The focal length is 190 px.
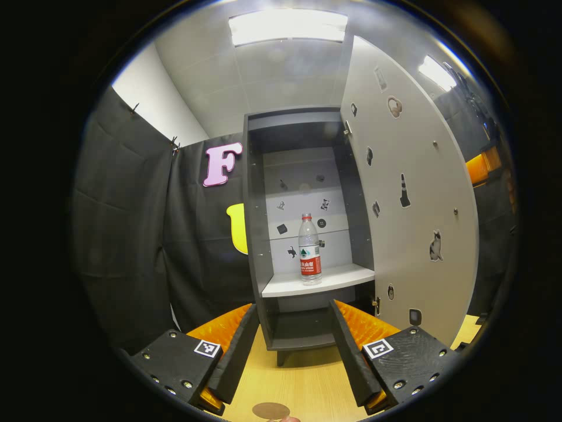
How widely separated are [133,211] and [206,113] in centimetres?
282.0

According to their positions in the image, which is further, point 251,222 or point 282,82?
point 282,82

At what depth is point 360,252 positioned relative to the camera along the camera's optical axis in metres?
0.64

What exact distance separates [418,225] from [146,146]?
1.64 m

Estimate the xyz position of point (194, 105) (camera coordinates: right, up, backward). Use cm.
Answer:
(-158.4, 212.5, -254.5)

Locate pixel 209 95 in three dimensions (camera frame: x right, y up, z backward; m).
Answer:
(-1.225, 2.183, -2.375)

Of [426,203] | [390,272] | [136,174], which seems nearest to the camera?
[426,203]

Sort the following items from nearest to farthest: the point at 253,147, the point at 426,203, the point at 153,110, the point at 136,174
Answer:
the point at 426,203, the point at 253,147, the point at 136,174, the point at 153,110

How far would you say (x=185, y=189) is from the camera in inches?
45.24

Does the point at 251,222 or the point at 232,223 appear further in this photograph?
the point at 232,223

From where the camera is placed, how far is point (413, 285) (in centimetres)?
28.6

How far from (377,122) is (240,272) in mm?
976

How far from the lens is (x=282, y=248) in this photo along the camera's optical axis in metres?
0.80

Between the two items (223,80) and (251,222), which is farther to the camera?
(223,80)

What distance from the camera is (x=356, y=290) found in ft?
2.34

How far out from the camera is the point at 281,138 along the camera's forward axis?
0.74m

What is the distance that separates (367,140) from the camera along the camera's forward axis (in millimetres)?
443

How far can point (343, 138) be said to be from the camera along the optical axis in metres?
0.65

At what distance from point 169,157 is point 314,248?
1.50 metres

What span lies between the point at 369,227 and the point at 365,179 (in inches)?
6.82

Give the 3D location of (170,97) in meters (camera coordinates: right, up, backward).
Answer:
(-1.751, 2.003, -1.956)

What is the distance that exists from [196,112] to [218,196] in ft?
9.22

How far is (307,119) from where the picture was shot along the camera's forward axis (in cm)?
61.9
